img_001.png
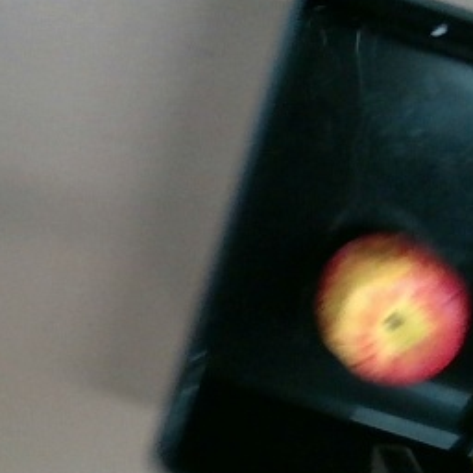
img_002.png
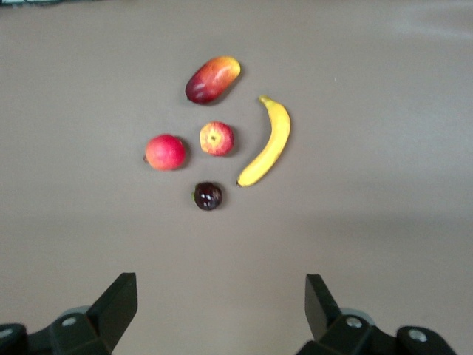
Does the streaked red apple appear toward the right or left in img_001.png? right
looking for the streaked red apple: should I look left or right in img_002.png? left
